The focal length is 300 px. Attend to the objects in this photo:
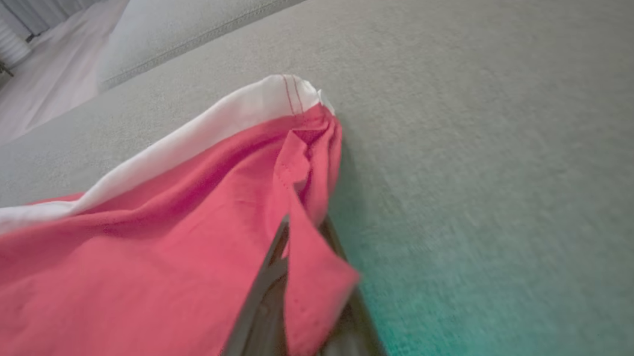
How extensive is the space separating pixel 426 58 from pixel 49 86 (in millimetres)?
2321

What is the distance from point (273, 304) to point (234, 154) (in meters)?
0.09

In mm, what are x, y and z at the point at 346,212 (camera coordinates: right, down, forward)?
(14, 17, 140)

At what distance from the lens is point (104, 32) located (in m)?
2.05

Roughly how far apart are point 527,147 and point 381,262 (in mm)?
85

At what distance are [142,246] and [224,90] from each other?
0.14 meters

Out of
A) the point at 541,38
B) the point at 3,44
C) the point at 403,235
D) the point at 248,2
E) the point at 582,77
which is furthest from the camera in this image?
the point at 3,44

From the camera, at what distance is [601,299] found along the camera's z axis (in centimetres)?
9.8

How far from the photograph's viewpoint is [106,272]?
0.12 m

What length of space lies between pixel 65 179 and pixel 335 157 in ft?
0.71

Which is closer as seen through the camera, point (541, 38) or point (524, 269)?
point (524, 269)

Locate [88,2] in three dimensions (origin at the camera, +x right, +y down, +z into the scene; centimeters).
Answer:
(-232.2, -179.1, 291.0)

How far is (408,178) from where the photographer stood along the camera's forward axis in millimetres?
142

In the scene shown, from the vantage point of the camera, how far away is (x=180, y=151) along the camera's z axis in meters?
0.14

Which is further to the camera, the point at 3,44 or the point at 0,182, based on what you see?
the point at 3,44

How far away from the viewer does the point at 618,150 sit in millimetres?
127

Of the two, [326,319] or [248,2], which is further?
[248,2]

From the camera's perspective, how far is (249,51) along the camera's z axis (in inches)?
10.51

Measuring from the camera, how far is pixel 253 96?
5.69 inches

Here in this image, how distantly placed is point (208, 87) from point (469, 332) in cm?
23.7

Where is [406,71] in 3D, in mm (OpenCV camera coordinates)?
(55, -66, 190)

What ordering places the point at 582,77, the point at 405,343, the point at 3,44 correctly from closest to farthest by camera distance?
1. the point at 405,343
2. the point at 582,77
3. the point at 3,44

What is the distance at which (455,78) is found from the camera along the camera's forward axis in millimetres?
176
